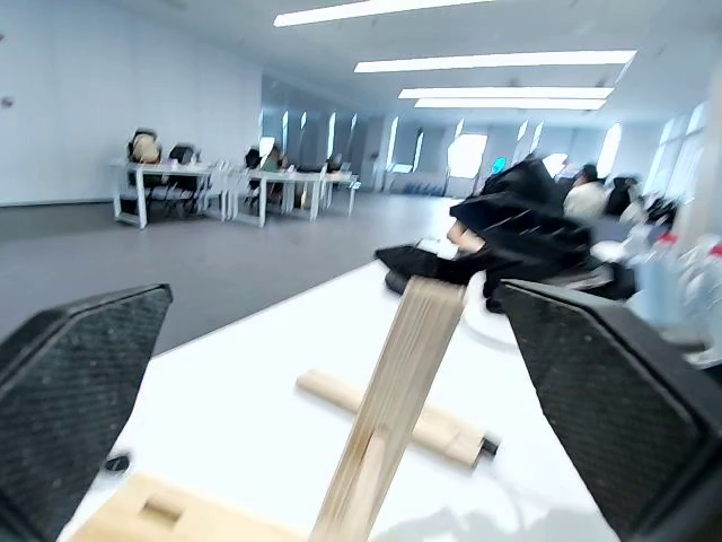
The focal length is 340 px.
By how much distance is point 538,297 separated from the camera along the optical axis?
0.081 m

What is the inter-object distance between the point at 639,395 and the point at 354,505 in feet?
0.502

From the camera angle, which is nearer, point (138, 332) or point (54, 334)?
point (54, 334)

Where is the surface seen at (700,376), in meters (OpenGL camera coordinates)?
(0.050, -0.013, -0.050)

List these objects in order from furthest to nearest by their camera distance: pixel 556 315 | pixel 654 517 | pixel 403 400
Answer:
1. pixel 403 400
2. pixel 556 315
3. pixel 654 517

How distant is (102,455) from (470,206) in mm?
216

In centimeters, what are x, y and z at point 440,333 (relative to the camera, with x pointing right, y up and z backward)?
(4.3, -2.5, -17.8)

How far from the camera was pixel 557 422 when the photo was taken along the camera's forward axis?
0.073 metres

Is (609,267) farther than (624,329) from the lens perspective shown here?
Yes

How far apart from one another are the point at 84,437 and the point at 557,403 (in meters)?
0.094

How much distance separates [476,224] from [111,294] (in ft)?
0.652

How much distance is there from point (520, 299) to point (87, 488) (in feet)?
0.339

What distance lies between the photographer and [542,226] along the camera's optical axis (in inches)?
8.13

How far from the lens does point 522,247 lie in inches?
8.22

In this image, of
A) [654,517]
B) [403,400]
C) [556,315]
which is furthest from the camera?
[403,400]

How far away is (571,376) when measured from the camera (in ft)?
0.221

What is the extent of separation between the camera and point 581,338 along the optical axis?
0.065 meters

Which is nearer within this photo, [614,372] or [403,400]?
[614,372]

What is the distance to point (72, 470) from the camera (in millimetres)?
61

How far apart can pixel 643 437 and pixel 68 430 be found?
3.71 inches

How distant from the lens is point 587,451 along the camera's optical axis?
0.064m

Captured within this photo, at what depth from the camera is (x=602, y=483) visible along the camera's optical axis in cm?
6.1

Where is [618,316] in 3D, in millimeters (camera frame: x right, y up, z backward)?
(48, -6, -63)
